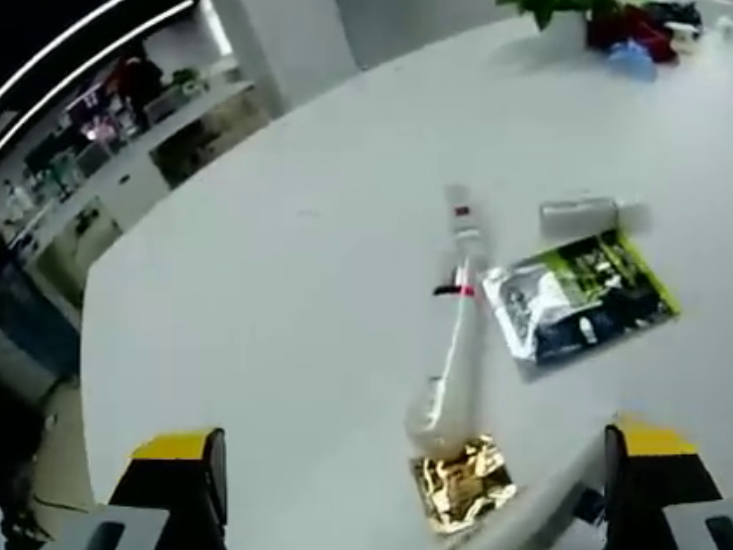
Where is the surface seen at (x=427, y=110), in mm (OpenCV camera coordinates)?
(115, -324, 670)

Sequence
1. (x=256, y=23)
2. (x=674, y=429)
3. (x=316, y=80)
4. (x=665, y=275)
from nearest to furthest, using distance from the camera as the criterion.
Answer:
(x=674, y=429)
(x=665, y=275)
(x=256, y=23)
(x=316, y=80)

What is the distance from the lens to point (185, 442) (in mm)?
90

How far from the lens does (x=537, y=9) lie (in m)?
0.651

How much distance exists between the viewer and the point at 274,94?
245.8cm

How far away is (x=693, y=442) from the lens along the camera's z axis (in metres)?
0.163

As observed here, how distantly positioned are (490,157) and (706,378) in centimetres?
39.7

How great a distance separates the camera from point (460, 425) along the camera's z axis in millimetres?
237

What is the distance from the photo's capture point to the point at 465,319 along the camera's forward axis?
0.280m

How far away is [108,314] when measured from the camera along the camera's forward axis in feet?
1.885

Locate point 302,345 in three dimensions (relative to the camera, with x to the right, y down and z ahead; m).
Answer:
(-0.065, 0.070, 0.363)

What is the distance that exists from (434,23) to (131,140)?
348.0 cm

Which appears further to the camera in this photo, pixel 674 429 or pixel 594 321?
pixel 594 321

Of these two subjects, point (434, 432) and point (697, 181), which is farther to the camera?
point (697, 181)

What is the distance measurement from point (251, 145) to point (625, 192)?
33.59 inches

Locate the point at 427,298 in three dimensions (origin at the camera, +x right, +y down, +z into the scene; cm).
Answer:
(5.8, 2.2, 34.9)

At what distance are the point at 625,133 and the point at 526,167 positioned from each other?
19.1 cm

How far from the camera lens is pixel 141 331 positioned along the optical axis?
48.9 centimetres

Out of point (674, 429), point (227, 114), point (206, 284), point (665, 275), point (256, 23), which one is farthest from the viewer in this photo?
point (227, 114)

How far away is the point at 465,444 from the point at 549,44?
98.9 cm

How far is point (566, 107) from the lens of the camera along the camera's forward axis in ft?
1.728

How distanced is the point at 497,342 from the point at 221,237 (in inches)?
18.68
